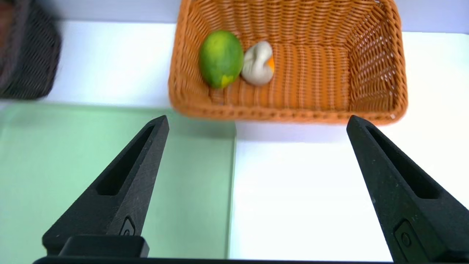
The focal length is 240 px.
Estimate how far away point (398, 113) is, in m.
0.280
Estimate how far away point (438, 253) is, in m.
0.061
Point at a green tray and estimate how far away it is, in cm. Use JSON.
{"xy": [51, 133], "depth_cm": 38.0}
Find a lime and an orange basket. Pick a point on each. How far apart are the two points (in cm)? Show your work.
Lime: pixel (222, 53), depth ≈ 33.3 cm
Orange basket: pixel (334, 37), depth ≈ 37.9 cm
Gap across the image ≈ 18.2 cm
Depth gap = 37.9 - 33.3 = 4.6 cm
Distance = √(gap across the image² + depth gap²) = √(18.2² + 4.6²) = 18.8 cm
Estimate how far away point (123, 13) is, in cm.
41.5
